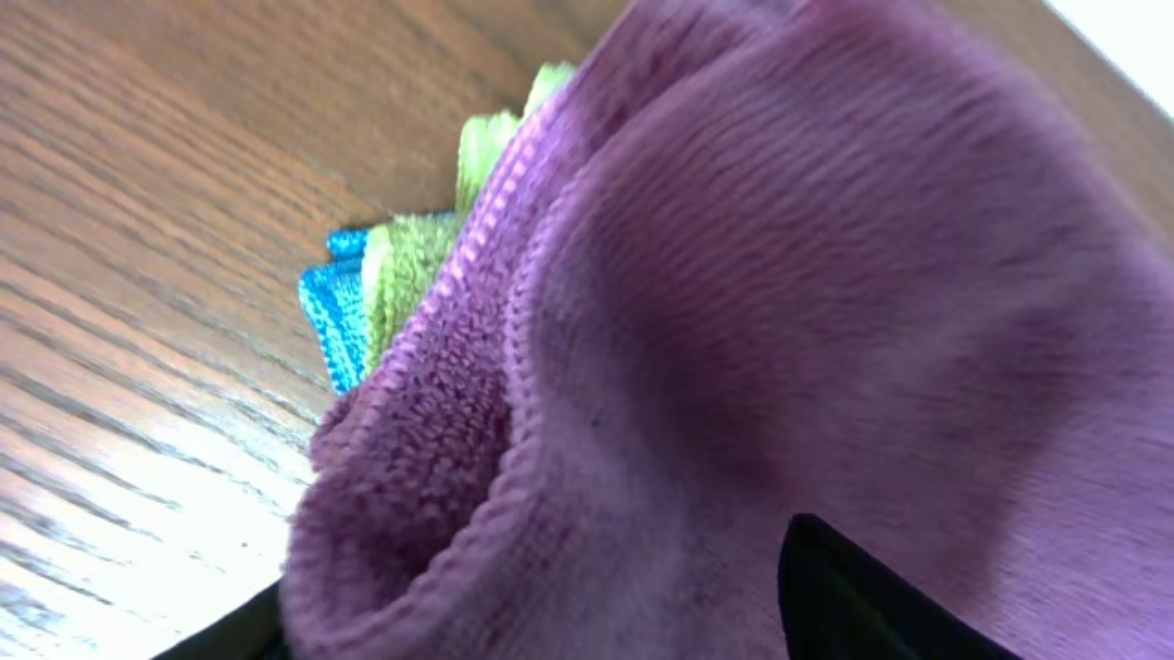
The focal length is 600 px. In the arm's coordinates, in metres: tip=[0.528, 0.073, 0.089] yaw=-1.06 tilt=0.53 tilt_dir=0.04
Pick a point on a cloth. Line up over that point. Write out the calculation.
Cloth: at (327, 285)
Where the gripper would land: (510, 442)
Offset right in the image ≈ -0.050 m
Offset up in the image ≈ 0.045 m
Image right, in the arm's axes = (cos(yaw), sin(yaw)) = (cos(-1.06), sin(-1.06)) = (0.489, -0.872)
Image up, in the arm's axes = (-sin(yaw), cos(yaw)) = (0.872, 0.489)
Move = offset right * image right + offset up * image up = -0.050 * (0.489, -0.872) + 0.045 * (0.872, 0.489) = (0.015, 0.066) m
New position = tip + move = (0.528, 0.073) + (0.015, 0.066) = (0.543, 0.139) m
Length of the move = sqrt(0.015^2 + 0.066^2) = 0.068 m
Lined up already (within 0.02 m)? 0.068 >= 0.02, so no
